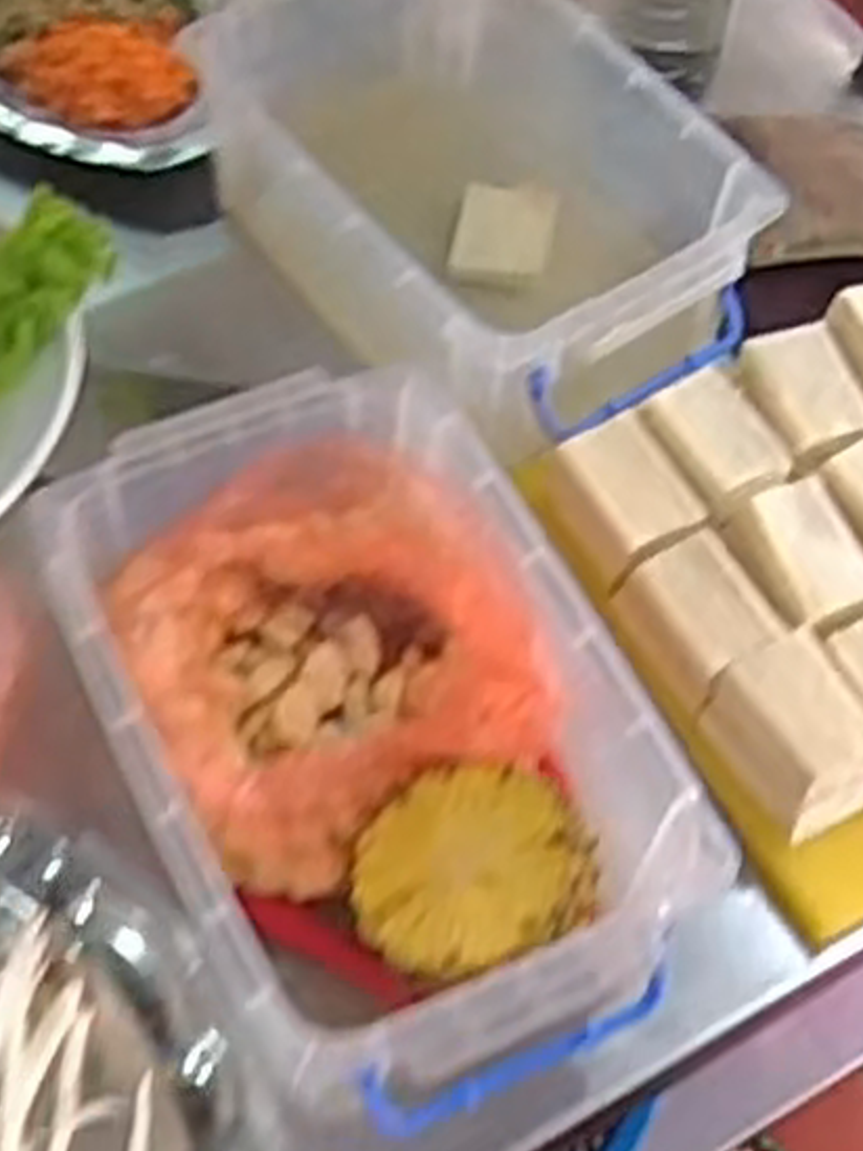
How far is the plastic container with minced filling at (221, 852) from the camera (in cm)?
74.8
